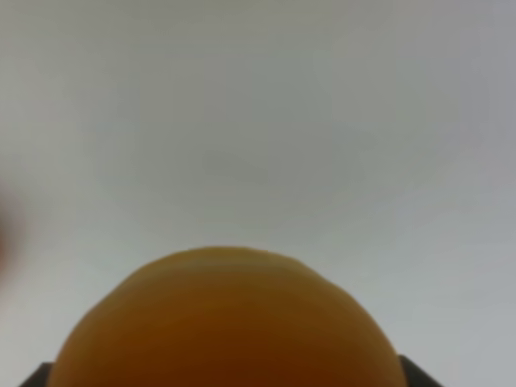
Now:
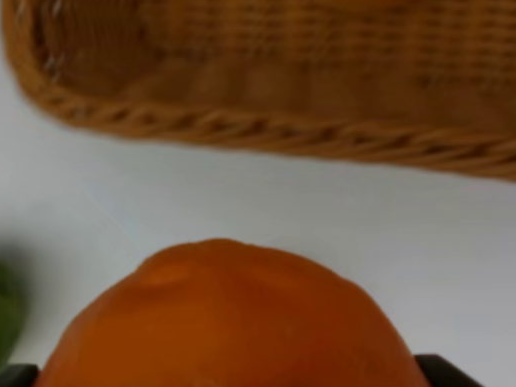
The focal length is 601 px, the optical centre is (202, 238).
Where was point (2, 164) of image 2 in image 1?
out of view
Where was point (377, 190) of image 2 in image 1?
[7, 64]
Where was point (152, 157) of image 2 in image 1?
out of view
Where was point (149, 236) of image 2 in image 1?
out of view
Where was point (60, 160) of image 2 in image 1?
out of view
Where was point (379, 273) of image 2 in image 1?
[43, 172]
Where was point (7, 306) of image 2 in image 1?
out of view
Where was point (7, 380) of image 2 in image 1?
on the gripper
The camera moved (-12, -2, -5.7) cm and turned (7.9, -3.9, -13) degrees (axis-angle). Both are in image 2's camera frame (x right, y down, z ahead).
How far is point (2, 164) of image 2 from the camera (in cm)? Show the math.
Same point in image 1: out of view, so can't triangulate
Depth by eye ~ 29.5 cm
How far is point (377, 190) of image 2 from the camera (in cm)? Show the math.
Same point in image 1: (7, 64)
Lens distortion: small
With the camera's turn undone = (7, 64) rotated by (-7.9, 3.9, 13) degrees = (89, 120)
Disparity in x = 89 - 377 = -288 px
Pixels from centre = 89 - 202 = -113 px
Depth = (focal length * move right - pixels from centre * move ahead) / disparity = (601 * (-12) - (-113) * (-5.7)) / (-288) = (-7212 - 644.1) / (-288) = -7856.1 / (-288) = 27.3 cm
